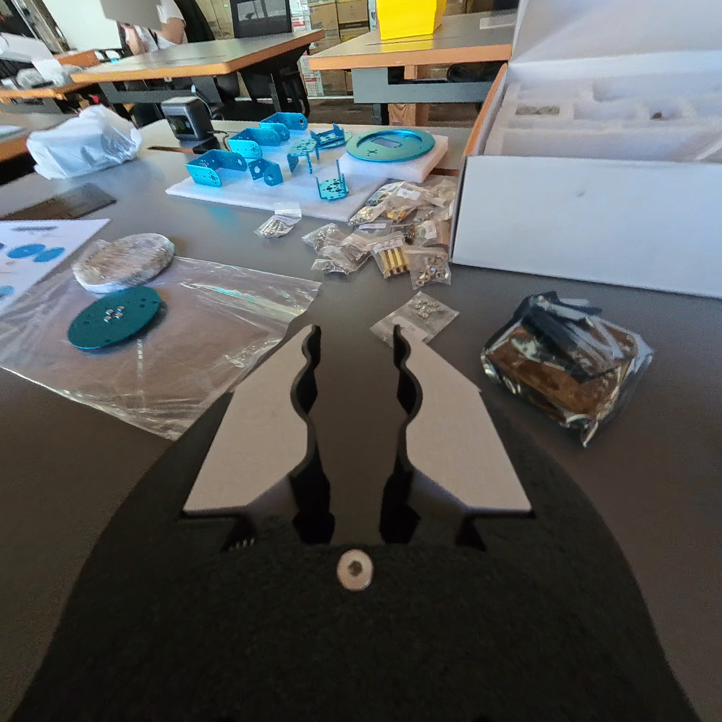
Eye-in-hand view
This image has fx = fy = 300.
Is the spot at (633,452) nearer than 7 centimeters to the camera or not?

no

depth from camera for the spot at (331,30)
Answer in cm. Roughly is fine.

About 328 centimeters.

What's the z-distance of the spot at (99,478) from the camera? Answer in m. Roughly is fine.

0.19 meters.

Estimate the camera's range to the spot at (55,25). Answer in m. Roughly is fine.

The camera is 4.84 meters from the spot at (55,25).

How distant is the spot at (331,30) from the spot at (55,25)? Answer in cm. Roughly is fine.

About 515 centimeters, straight-line.

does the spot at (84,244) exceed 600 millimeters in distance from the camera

no

